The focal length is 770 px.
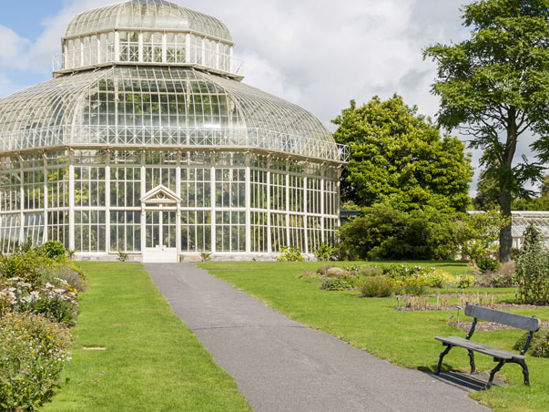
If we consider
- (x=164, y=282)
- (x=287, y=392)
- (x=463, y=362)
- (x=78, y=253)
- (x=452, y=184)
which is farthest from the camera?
(x=452, y=184)

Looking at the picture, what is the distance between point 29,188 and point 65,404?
3495 centimetres

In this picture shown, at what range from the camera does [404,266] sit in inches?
1042

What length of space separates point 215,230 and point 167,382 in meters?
31.1

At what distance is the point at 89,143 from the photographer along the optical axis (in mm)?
40020

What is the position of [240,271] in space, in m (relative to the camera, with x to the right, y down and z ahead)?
(-1.32, 2.56, 30.18)

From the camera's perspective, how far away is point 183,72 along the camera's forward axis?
45.2 meters

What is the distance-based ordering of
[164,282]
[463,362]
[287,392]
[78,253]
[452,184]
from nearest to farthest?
[287,392], [463,362], [164,282], [78,253], [452,184]

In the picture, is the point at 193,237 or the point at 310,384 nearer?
the point at 310,384

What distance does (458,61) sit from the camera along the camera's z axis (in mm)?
38088

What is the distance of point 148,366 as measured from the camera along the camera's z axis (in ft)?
36.1

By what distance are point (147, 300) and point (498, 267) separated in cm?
1590

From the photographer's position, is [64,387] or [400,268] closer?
[64,387]

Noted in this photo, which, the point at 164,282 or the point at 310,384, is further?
the point at 164,282

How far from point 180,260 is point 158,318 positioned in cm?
2378

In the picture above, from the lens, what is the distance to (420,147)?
155ft

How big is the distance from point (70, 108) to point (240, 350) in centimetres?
3108

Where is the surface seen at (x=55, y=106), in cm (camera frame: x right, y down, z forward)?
(-1179, -538, 4179)

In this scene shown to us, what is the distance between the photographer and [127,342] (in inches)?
519

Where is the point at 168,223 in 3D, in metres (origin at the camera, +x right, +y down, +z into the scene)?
(-5.57, 0.94, 40.61)

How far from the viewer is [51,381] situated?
30.4ft

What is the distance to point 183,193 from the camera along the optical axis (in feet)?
135

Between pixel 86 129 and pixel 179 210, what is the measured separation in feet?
21.0
